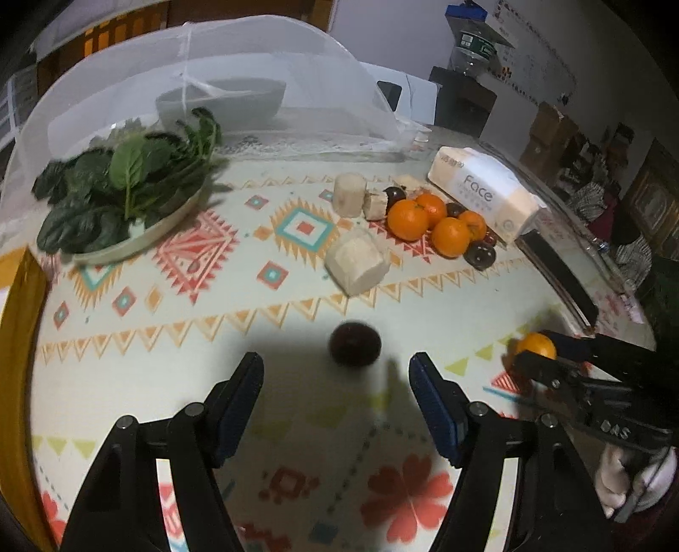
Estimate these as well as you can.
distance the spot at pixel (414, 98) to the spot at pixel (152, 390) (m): 1.018
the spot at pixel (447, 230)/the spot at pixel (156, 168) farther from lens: spot at pixel (447, 230)
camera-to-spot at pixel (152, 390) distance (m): 0.112
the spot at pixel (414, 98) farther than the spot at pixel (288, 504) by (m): 0.622
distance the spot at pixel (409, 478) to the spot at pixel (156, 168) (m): 0.256
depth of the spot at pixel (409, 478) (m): 0.109
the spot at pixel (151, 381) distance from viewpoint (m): 0.114
